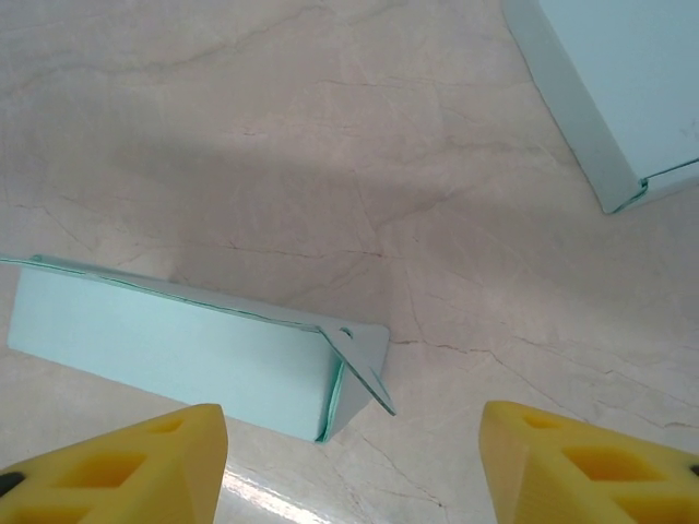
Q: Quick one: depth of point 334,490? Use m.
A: 0.243
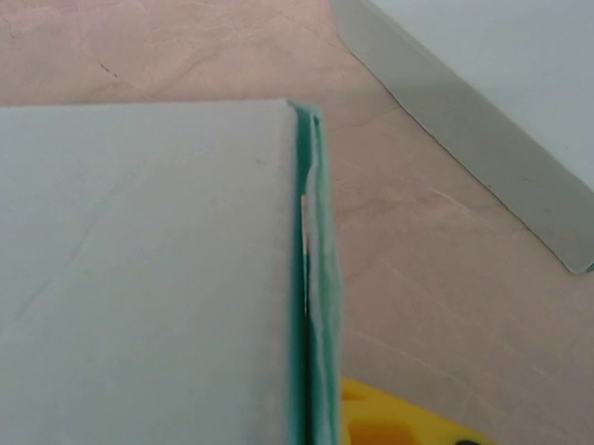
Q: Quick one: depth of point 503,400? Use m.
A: 0.133
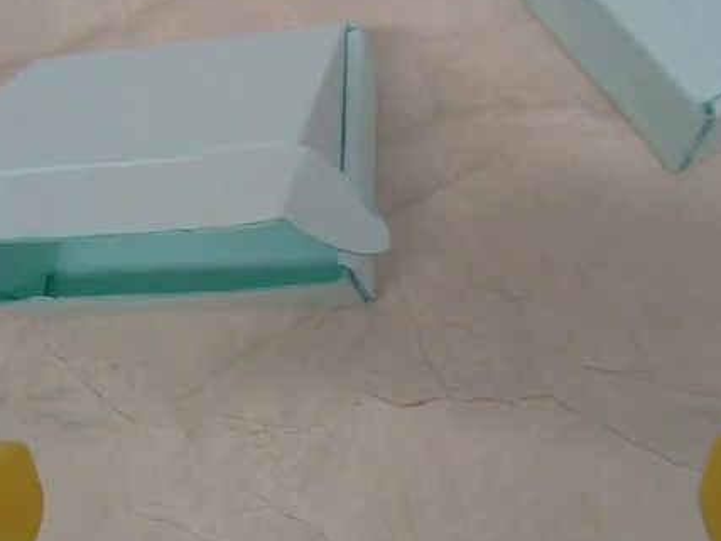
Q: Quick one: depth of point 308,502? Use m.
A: 0.243
